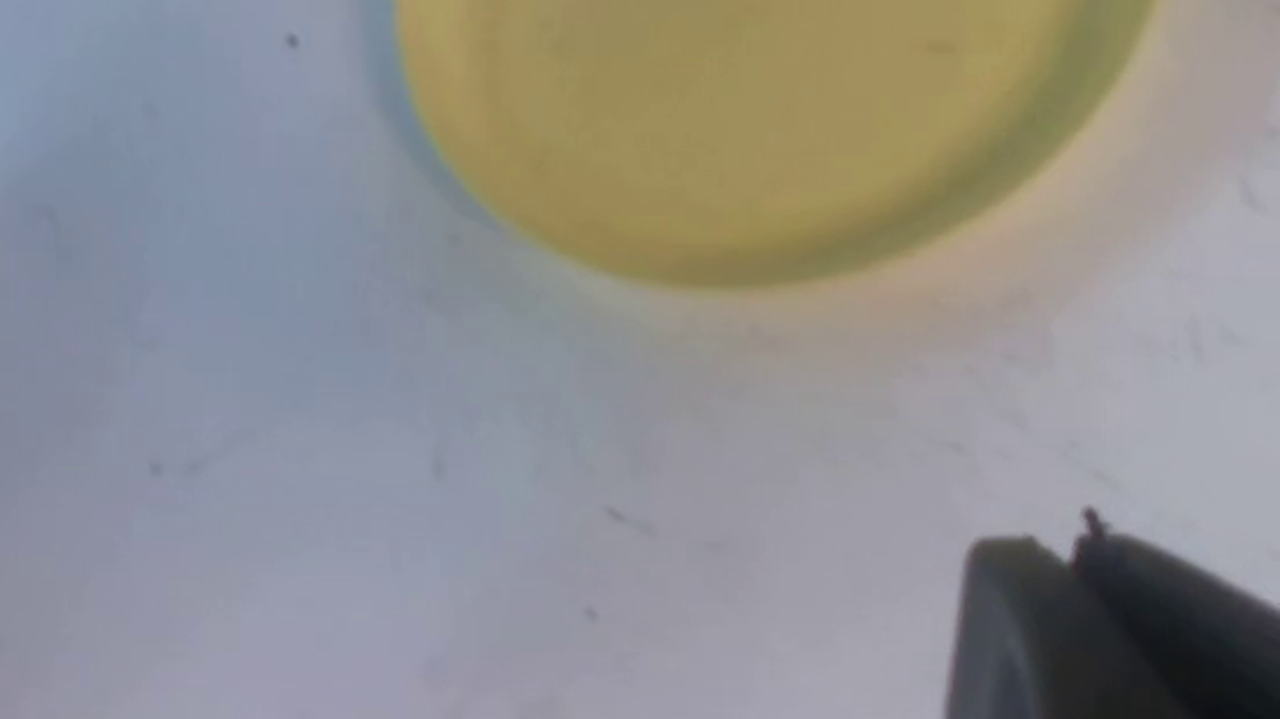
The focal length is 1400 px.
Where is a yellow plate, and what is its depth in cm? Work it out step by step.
Location: (726, 40)
Edge pixels: (402, 41), (1135, 41)
Apparent span = 1135 - 402 = 733 px
Physical span ≈ 18.2 cm
Distance from the camera = focal length · physical span / apparent span = 1400 · 18.2 / 733 = 34.8 cm
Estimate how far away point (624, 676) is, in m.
0.329
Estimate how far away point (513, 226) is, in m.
0.349
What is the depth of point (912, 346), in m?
0.330
